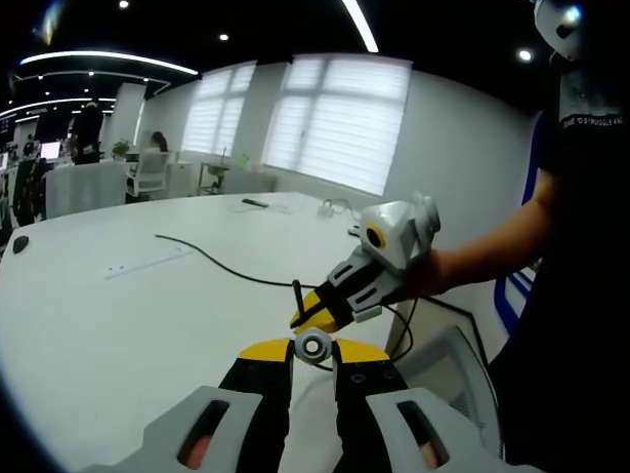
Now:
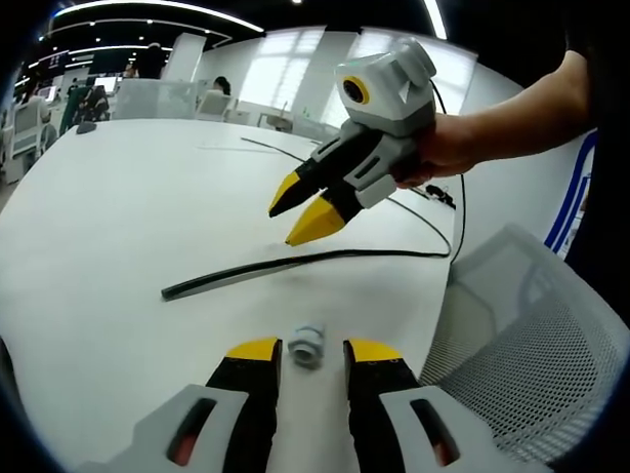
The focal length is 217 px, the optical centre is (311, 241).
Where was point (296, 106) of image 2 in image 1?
[235, 149]
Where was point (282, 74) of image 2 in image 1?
[219, 117]
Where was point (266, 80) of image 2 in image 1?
[205, 126]
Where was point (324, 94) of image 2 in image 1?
[261, 134]
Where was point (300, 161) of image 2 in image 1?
[211, 259]
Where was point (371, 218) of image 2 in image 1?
hidden
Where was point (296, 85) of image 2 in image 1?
[233, 128]
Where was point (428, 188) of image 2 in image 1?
hidden
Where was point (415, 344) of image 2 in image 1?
out of view
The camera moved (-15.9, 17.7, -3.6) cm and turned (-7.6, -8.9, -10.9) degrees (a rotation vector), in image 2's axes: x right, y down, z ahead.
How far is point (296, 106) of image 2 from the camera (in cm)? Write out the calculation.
In image 1: (235, 149)
Lens distortion: too large to triangulate
Estimated depth ~ 313.6 cm
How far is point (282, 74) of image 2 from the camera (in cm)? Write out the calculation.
In image 1: (219, 117)
Lens distortion: too large to triangulate
Estimated depth ~ 316.8 cm
